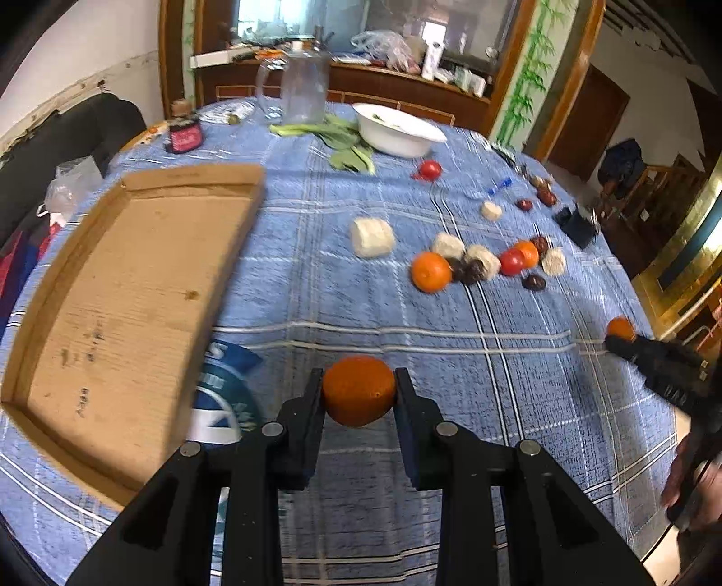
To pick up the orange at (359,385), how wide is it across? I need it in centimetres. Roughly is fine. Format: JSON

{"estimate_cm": 3}

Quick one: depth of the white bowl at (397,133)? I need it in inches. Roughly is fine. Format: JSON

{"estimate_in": 13}

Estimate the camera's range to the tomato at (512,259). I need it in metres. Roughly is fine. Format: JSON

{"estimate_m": 0.25}

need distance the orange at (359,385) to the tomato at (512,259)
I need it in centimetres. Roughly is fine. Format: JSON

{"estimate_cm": 23}

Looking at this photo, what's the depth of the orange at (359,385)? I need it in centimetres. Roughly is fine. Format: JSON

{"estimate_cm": 10}

